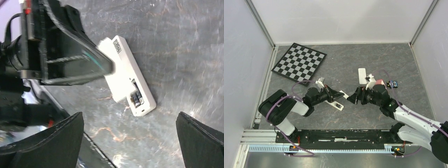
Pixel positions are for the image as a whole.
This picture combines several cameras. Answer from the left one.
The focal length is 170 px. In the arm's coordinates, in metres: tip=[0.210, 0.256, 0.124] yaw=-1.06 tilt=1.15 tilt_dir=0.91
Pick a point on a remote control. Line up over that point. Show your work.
Remote control: at (127, 77)
Spot straight below the gripper: (185, 115)
Offset right in the picture ≈ -0.010 m
Offset up in the picture ≈ 0.035 m
Picture right, in the arm's axes = (cos(yaw), sin(yaw)) = (cos(-1.06), sin(-1.06)) = (0.489, -0.872)
Picture up, in the arm's axes = (-sin(yaw), cos(yaw)) = (0.872, 0.489)
Move = offset right × picture right + offset up × picture up = -0.010 × (0.489, -0.872) + 0.035 × (0.872, 0.489) = (0.026, 0.026) m
Target = tip + move = (0.210, 0.256) + (0.026, 0.026) = (0.236, 0.282) m
Length of the move = √(0.026² + 0.026²) = 0.037 m
Lined up already (within 0.02 m)? 0.037 ≥ 0.02, so no
